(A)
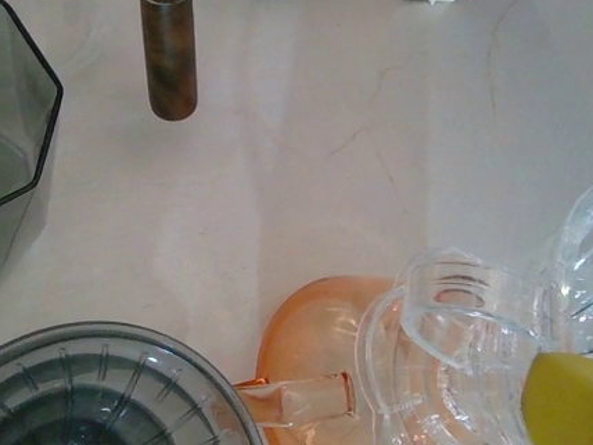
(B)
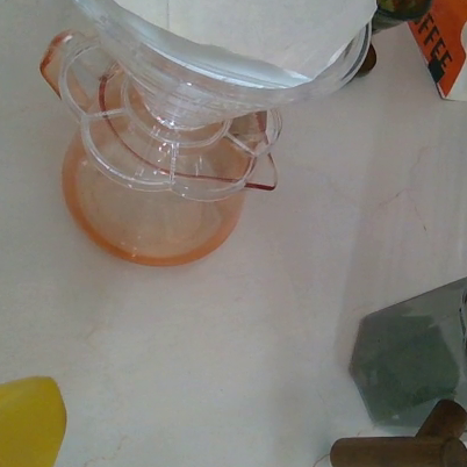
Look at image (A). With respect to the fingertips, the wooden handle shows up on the left side of the frame.
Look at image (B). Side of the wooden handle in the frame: right.
